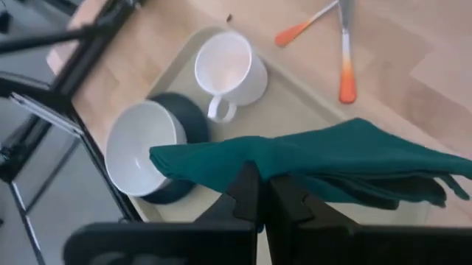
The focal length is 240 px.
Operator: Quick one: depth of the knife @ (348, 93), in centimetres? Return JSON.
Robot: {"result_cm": 33.0}
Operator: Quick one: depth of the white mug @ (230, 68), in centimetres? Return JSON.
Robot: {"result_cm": 34.0}
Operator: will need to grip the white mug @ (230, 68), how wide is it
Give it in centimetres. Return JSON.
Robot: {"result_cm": 8.3}
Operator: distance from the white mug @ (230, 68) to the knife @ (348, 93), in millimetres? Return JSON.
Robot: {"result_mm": 169}
